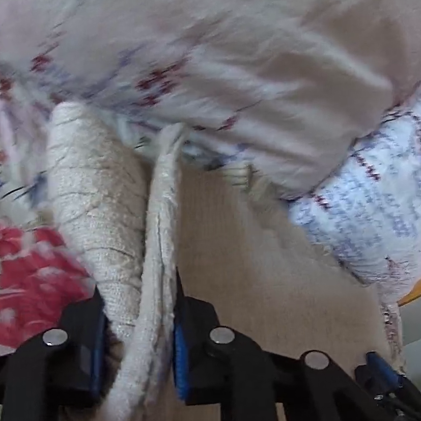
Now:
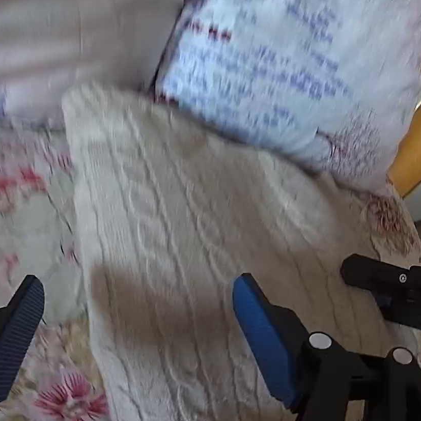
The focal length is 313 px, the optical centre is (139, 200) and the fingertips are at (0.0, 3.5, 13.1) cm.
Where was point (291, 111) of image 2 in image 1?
[382, 240]
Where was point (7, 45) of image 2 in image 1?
[286, 131]
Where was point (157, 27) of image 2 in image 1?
[343, 153]
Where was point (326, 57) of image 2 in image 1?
[416, 210]
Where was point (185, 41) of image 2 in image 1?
[349, 168]
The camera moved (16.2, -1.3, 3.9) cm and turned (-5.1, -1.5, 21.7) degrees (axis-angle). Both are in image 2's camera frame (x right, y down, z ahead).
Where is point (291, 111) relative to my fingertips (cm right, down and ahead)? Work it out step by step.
Match in image 1: (382, 240)
Lens distortion: too large to triangulate
Depth ≈ 24.8 cm
Right of the camera ≈ 13.6 cm
Down from the camera ≈ -7.9 cm
Offset = (right, down, depth) - fingertips = (13.6, -7.9, 24.8) - (0.0, 3.5, 13.1) = (13.6, -11.4, 11.7) cm
If I closed now, would that point be between the fingertips? no
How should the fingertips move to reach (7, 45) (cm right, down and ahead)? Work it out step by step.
Match in image 1: (286, 131)
Lens distortion: too large to triangulate
Depth ≈ 15.8 cm
Right of the camera ≈ -7.9 cm
Down from the camera ≈ -9.2 cm
Offset = (right, down, depth) - fingertips = (-7.9, -9.2, 15.8) - (0.0, 3.5, 13.1) = (-7.9, -12.7, 2.7) cm
If I closed now, would that point be between the fingertips? no
